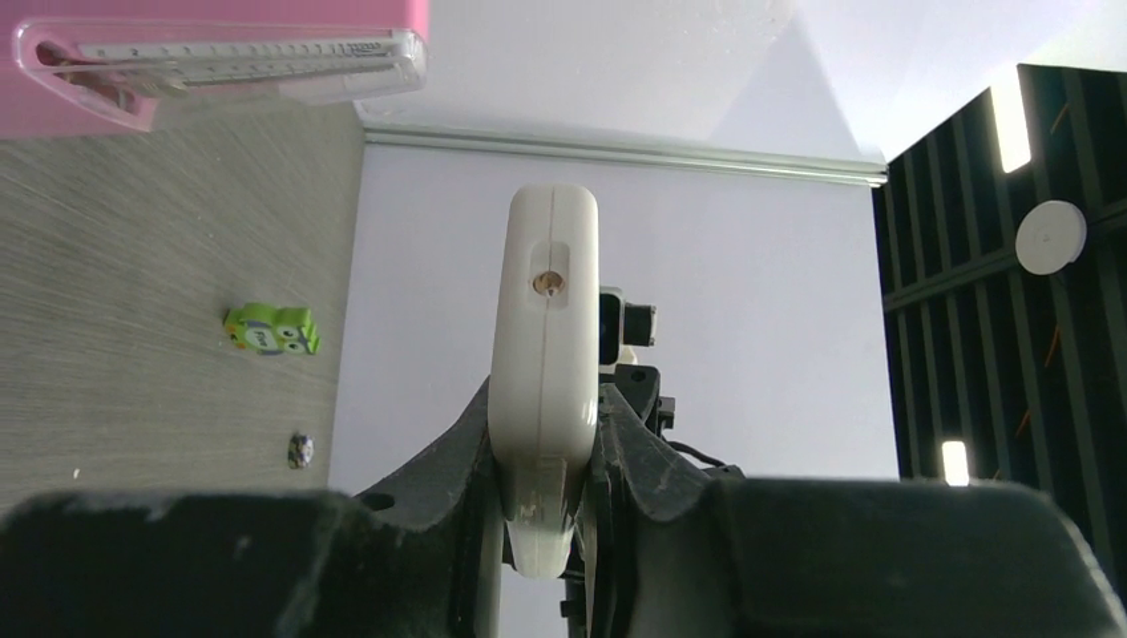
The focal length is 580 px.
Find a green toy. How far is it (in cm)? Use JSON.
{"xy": [267, 328], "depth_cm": 49.3}
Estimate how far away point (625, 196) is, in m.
1.009
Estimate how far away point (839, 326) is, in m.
1.009
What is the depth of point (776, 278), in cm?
101.2
